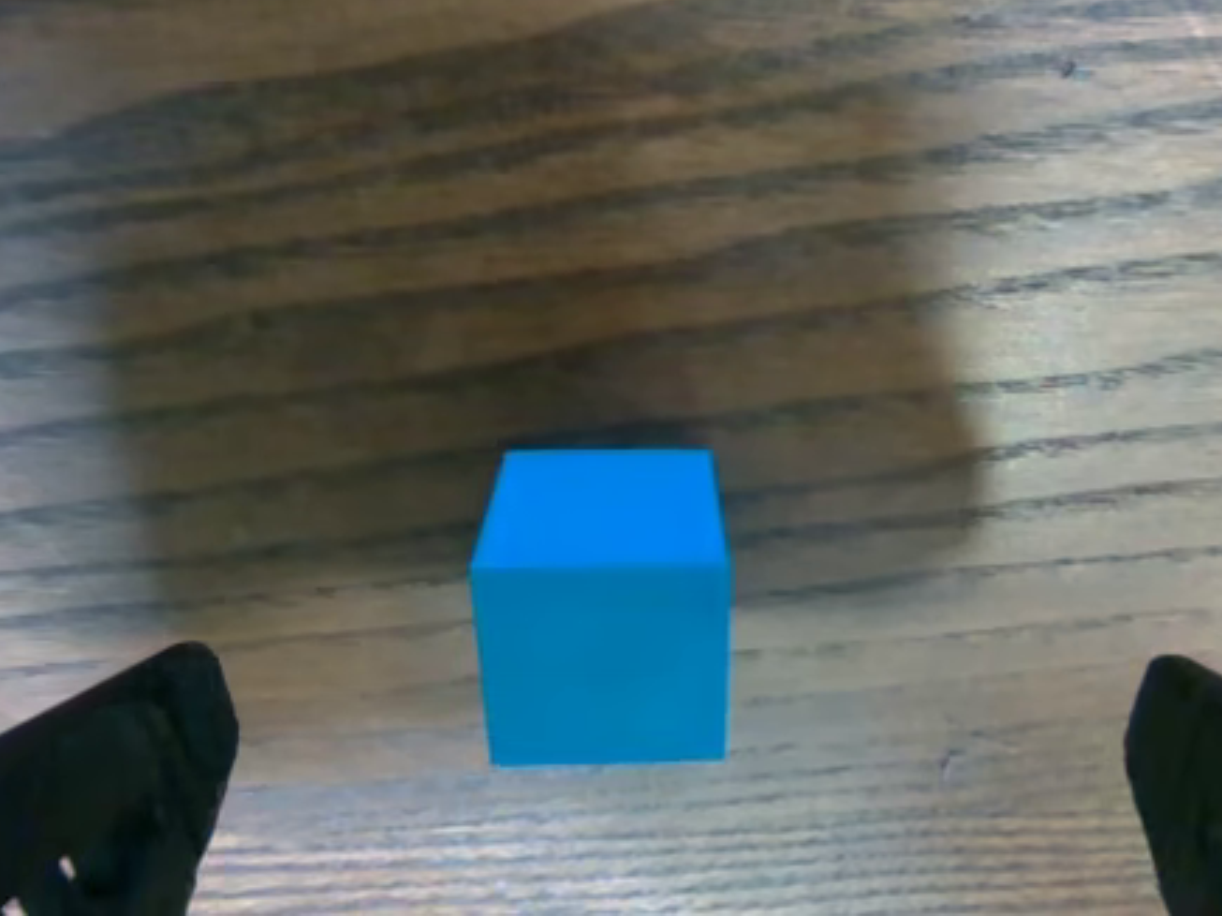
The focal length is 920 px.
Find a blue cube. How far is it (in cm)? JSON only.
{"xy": [602, 554], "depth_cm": 9.1}
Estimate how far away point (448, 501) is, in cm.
11.4
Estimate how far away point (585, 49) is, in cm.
9.5
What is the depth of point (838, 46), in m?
0.10
